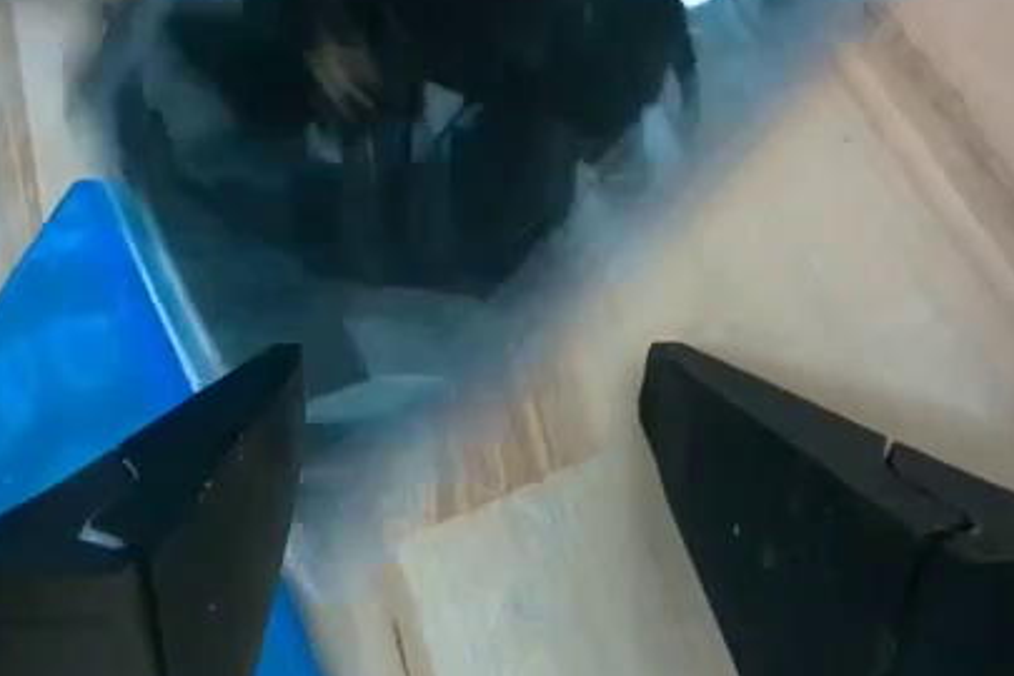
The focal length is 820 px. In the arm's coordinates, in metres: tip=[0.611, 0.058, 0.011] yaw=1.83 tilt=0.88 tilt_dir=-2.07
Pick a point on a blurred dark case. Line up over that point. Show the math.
Blurred dark case: pixel (424, 78)
Spot straight below the gripper: (541, 393)
Error right in the image ≈ -0.017 m
Error up in the image ≈ 0.052 m
Image right, in the arm's axes = (cos(yaw), sin(yaw)) = (cos(1.83), sin(1.83)) = (-0.256, 0.967)
Image up, in the arm's axes = (-sin(yaw), cos(yaw)) = (-0.967, -0.256)
Move = error right × image right + error up × image up = -0.017 × (-0.256, 0.967) + 0.052 × (-0.967, -0.256) = (-0.046, -0.030) m
Target = tip + move = (0.611, 0.058) + (-0.046, -0.030) = (0.565, 0.028) m
Distance to move = √((-0.046)² + (-0.030)²) = 0.055 m
Lined up before moving (within 0.02 m)? 0.055 ≥ 0.02, so no
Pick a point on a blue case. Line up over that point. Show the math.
Blue case: pixel (23, 404)
Spot straight below the gripper: (541, 393)
Error right in the image ≈ -0.147 m
Error up in the image ≈ 0.000 m
Image right, in the arm's axes = (cos(yaw), sin(yaw)) = (cos(1.83), sin(1.83)) = (-0.256, 0.967)
Image up, in the arm's axes = (-sin(yaw), cos(yaw)) = (-0.967, -0.256)
Move = error right × image right + error up × image up = -0.147 × (-0.256, 0.967) + 0.000 × (-0.967, -0.256) = (0.038, -0.142) m
Target = tip + move = (0.611, 0.058) + (0.038, -0.142) = (0.649, -0.084) m
Distance to move = √(0.038² + (-0.142)²) = 0.147 m
Lined up before moving (within 0.02 m)? 0.147 ≥ 0.02, so no
